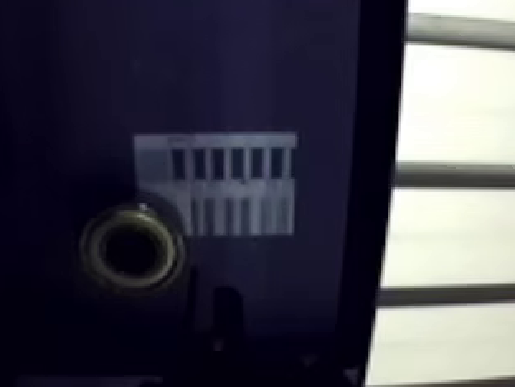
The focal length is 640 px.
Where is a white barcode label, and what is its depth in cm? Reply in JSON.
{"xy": [220, 174], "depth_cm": 19.9}
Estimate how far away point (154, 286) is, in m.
0.210
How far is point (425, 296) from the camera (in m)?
0.234
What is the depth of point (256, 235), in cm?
21.0
